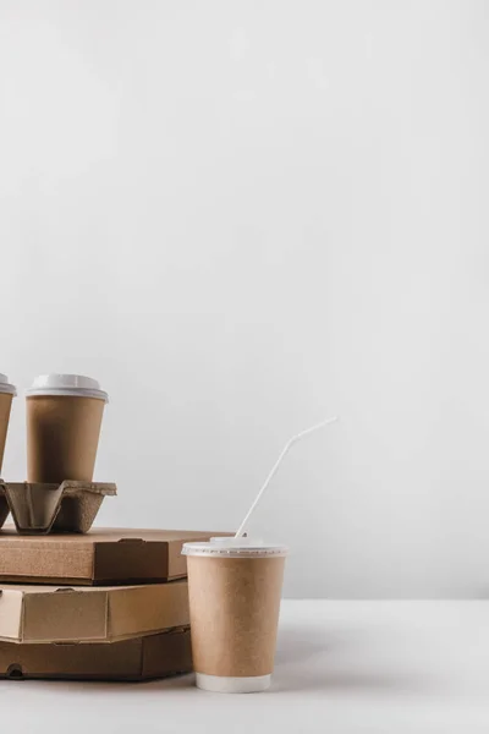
How far into the scene is the white drinking straw at pixel (276, 466), counting from the camera? A rough figure will do. Say it as you would aloud.
One hundred twenty-eight centimetres.

I want to know how far the white drinking straw at pixel (276, 466) is from point (220, 575). A rough figure will do. Say it as you would aloud.
Thirteen centimetres.

Tell me if point (197, 585) is beyond 50 centimetres from the camera. True or false?
True.

How far into the scene is the clear plastic lid at pixel (235, 548), counting from the camera? A rough figure will do. Say it as you would aloud.
One hundred nineteen centimetres.

depth from camera for point (82, 602)
A rough figure will do. Say it as you would aloud.
One hundred twenty centimetres.

How far away from the viewer does the disposable cup with straw at pixel (236, 603) sit? A rough figure will do. Say it as you would aloud.
One hundred nineteen centimetres.

50 centimetres — is point (238, 611) closer than that to the camera? True or false?
False.

For this image, determine the depth of point (220, 575). A rough figure will do. Say it as you would aloud.
One hundred nineteen centimetres.

